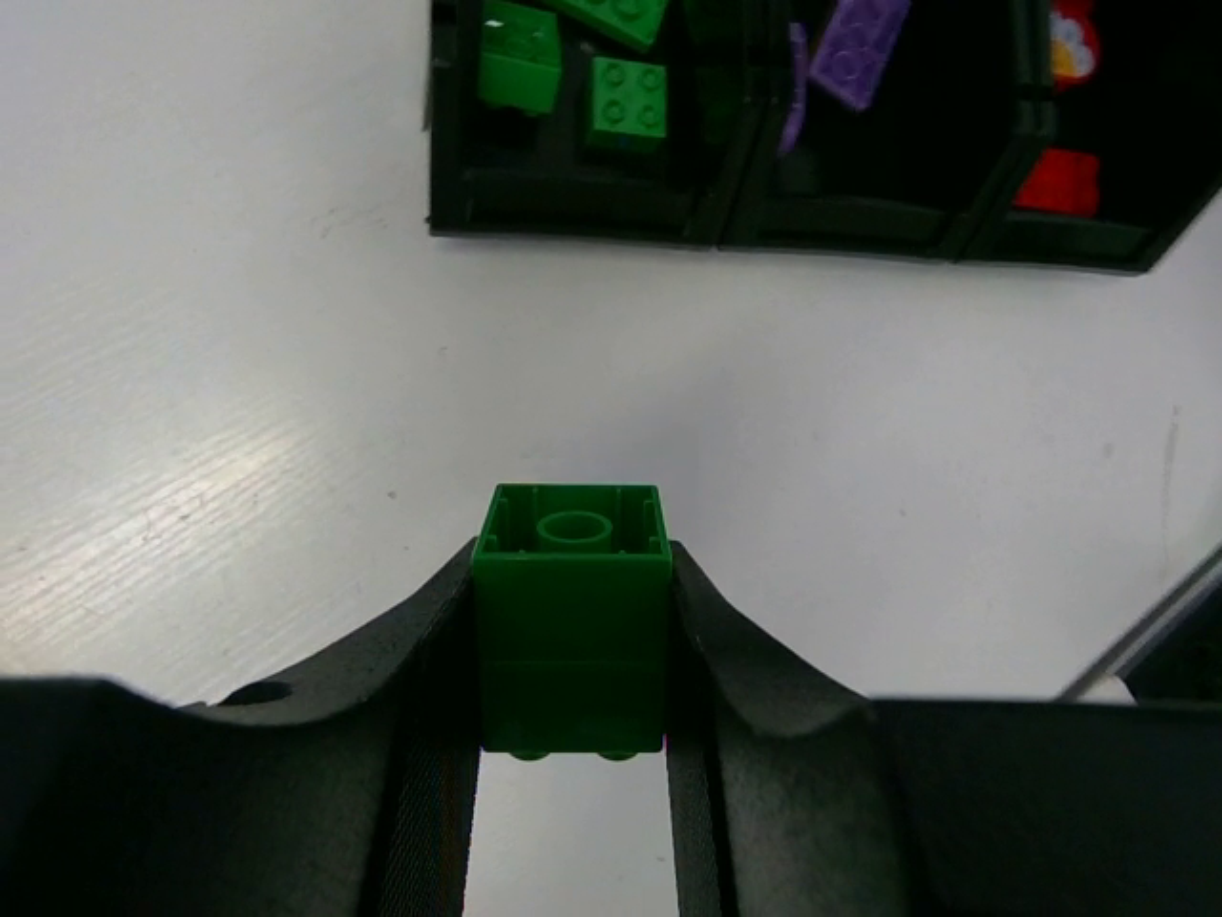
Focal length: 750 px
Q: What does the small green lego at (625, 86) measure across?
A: 3.2cm.
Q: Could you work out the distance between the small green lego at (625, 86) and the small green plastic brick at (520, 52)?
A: 4.7cm.
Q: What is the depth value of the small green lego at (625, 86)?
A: 31.7cm.
